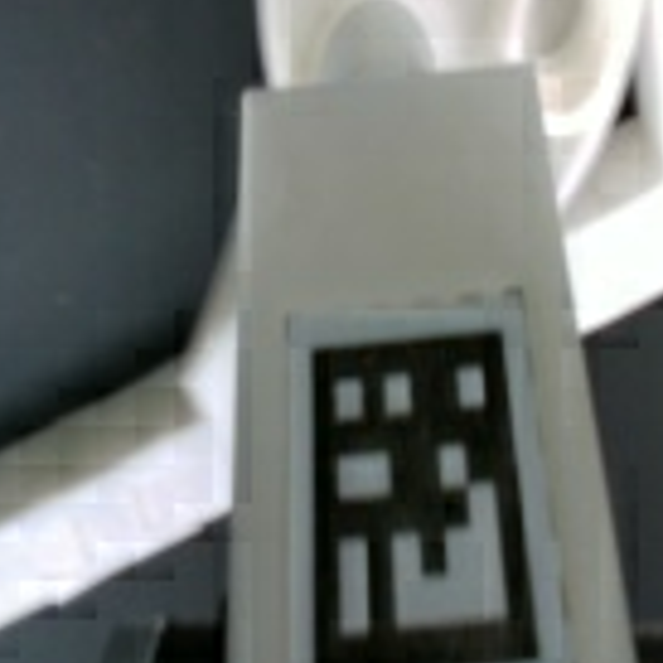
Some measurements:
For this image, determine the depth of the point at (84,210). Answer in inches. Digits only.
9.9
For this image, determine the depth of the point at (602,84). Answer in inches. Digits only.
8.1
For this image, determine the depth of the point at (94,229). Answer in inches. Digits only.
9.9
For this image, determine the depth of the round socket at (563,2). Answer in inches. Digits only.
8.8
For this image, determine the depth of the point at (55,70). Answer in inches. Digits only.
9.4
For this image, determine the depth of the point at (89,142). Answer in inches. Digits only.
9.6
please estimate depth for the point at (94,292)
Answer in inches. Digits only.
10.2
